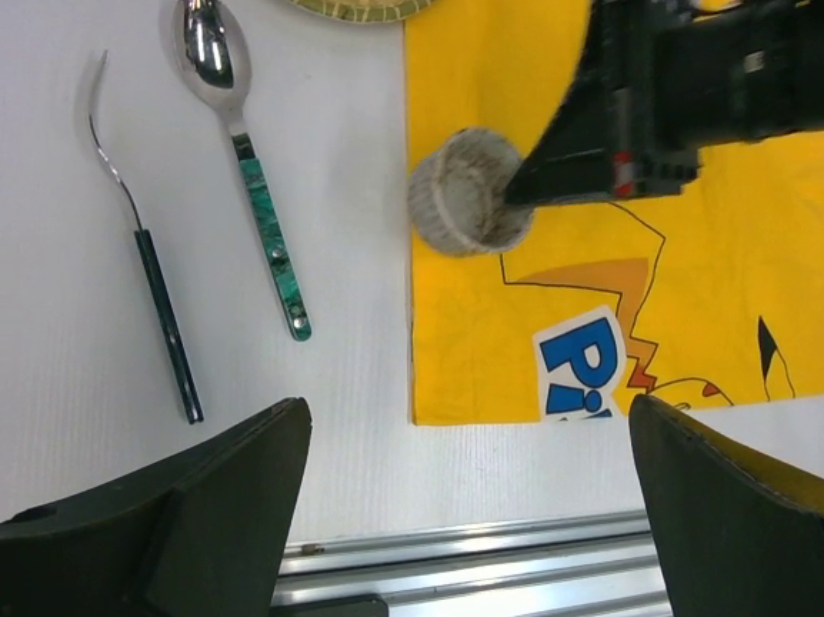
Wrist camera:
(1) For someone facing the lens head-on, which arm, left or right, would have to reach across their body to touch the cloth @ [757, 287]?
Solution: right
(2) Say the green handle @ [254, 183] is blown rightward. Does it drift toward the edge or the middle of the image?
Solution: the middle
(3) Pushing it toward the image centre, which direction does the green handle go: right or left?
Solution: right
